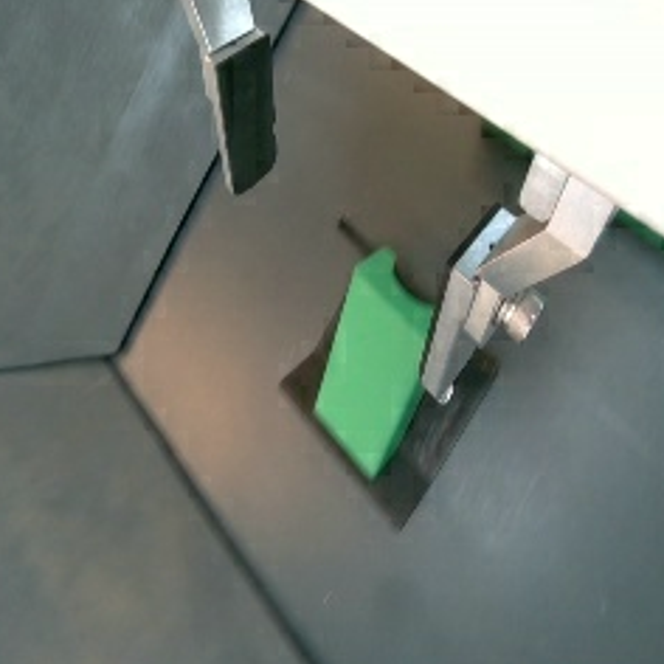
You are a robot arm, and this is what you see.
How far off is the dark holder at pixel (415, 482) from whoever took this picture? 31.7 cm
How far off is the green block at pixel (372, 358) from whoever took this picture? 27.3 cm
How far off is point (353, 426) from whoever took this picture? 30.3 cm
How far off is point (350, 440) from whoever took this picture? 30.9 cm
